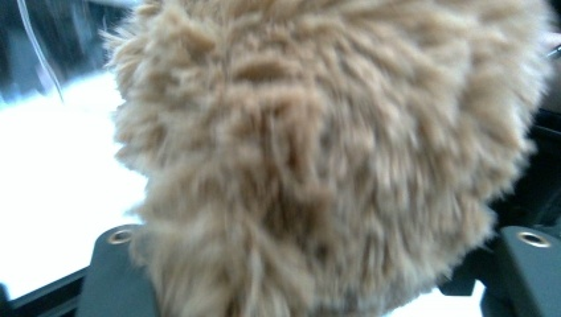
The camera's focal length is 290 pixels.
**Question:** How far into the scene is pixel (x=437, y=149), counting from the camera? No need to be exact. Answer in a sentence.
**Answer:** It's 6 centimetres away.

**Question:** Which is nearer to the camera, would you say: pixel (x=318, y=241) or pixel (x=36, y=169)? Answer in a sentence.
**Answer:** That would be pixel (x=318, y=241).

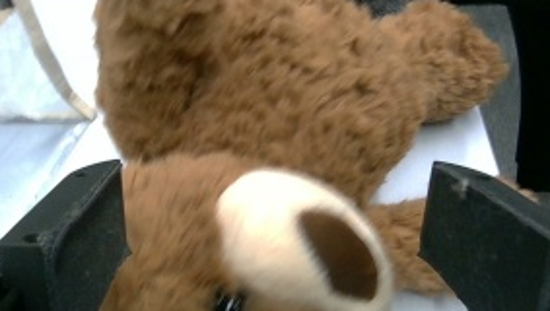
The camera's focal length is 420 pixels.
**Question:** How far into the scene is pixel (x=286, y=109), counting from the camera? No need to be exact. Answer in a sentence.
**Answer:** It's 19 centimetres away.

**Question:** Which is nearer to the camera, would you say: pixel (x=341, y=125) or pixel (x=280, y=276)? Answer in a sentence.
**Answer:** That would be pixel (x=280, y=276).

